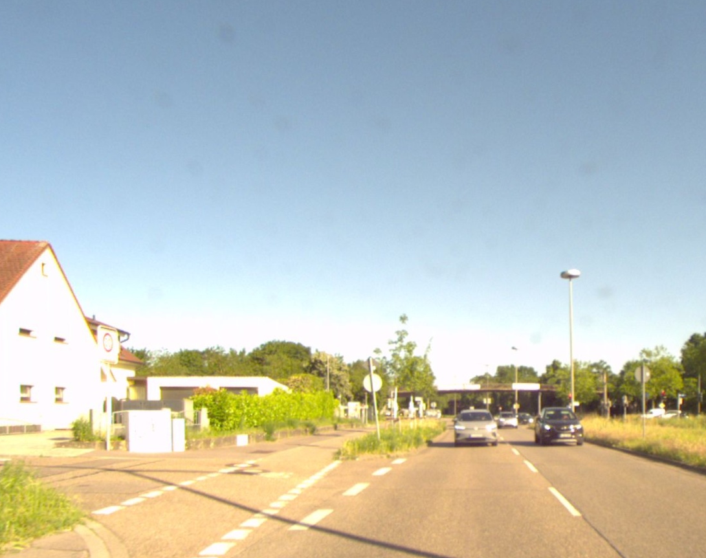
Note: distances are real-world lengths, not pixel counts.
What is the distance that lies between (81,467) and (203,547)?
8813 millimetres

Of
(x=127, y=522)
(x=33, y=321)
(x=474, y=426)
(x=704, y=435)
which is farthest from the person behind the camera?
(x=33, y=321)

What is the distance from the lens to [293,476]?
13361mm

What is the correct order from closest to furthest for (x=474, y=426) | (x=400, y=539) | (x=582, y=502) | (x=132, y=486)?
1. (x=400, y=539)
2. (x=582, y=502)
3. (x=132, y=486)
4. (x=474, y=426)

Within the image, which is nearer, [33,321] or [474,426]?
[474,426]

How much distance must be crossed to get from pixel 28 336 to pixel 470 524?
2285 cm

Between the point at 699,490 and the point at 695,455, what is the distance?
432cm

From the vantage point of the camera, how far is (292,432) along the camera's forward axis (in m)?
28.4

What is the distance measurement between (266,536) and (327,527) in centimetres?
91

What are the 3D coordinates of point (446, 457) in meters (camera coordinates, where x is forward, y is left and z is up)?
(18.61, -3.08, -5.82)

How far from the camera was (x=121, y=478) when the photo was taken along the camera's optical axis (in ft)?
41.7

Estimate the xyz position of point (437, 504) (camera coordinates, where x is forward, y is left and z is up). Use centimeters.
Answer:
(947, -143, -379)

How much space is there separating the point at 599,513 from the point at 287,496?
5576 mm

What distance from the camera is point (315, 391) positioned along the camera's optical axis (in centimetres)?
4743

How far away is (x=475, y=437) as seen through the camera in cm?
2339

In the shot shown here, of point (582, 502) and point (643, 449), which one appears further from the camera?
point (643, 449)

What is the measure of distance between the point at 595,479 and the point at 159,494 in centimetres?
864

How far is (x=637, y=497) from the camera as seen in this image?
355 inches

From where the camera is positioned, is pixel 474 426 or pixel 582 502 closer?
pixel 582 502

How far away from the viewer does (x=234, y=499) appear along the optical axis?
10135mm

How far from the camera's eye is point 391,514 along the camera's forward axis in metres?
8.76

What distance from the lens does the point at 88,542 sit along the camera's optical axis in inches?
285

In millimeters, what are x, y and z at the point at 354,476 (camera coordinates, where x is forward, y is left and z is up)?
(13367, -50, -4545)
